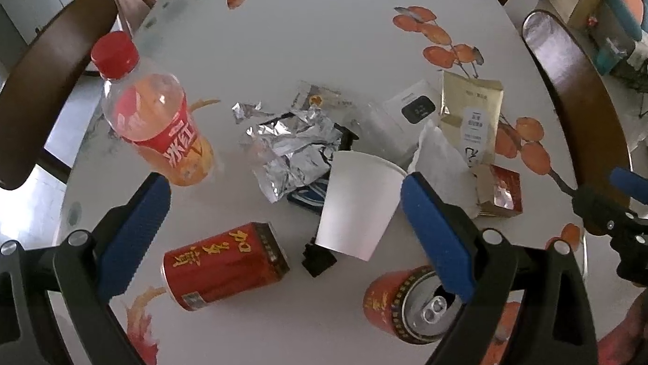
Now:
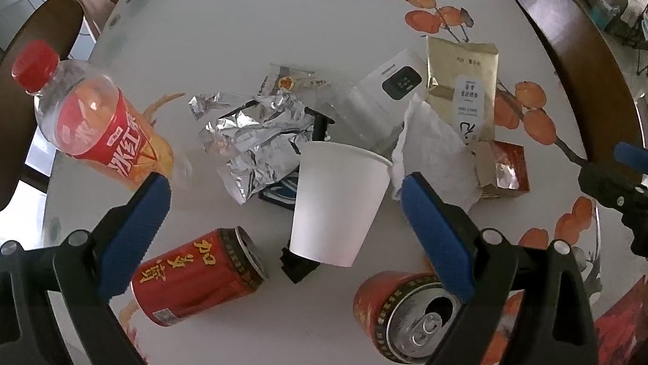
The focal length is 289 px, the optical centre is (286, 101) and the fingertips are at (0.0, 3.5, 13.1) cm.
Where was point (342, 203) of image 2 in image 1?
[366, 204]
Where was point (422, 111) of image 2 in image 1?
[434, 134]
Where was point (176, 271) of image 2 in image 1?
[211, 257]
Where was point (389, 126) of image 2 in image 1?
[405, 145]
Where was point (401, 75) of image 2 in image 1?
[418, 102]
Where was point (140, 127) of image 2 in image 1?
[193, 124]
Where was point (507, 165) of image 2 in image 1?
[504, 188]
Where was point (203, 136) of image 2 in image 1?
[243, 139]
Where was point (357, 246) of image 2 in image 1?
[374, 243]
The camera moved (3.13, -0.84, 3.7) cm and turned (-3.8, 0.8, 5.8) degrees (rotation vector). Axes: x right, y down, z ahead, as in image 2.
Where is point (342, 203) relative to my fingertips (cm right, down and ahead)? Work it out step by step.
Match in image 1: (366, 204)
Lens distortion: too large to triangulate
Estimated depth ≈ 19.6 cm
Right of the camera ≈ 4.1 cm
Down from the camera ≈ 7.3 cm
Offset = (right, down, depth) - fingertips = (4.1, 7.3, 19.6) - (0.0, 3.5, 13.1) = (4.1, 3.8, 6.5) cm
Is that point where the fingertips would close? no
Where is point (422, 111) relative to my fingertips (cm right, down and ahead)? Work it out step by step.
Match in image 1: (434, 134)
Lens distortion: too large to triangulate
Estimated depth ≈ 25.3 cm
Right of the camera ≈ 13.0 cm
Down from the camera ≈ 0.9 cm
Offset = (right, down, depth) - fingertips = (13.0, 0.9, 25.3) - (0.0, 3.5, 13.1) = (13.0, -2.6, 12.2) cm
Is that point where the fingertips would close? no
